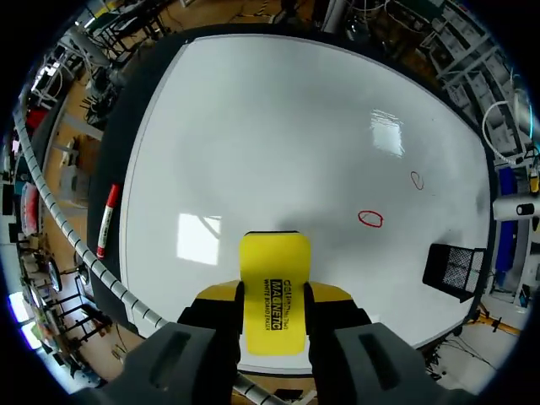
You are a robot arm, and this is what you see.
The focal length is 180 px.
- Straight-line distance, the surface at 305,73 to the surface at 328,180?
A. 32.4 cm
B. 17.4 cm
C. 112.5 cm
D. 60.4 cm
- B. 17.4 cm
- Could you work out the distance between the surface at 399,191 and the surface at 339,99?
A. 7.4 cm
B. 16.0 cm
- B. 16.0 cm
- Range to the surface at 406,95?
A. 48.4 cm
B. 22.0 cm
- B. 22.0 cm
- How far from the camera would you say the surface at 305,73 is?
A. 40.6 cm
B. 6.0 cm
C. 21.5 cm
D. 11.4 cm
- C. 21.5 cm
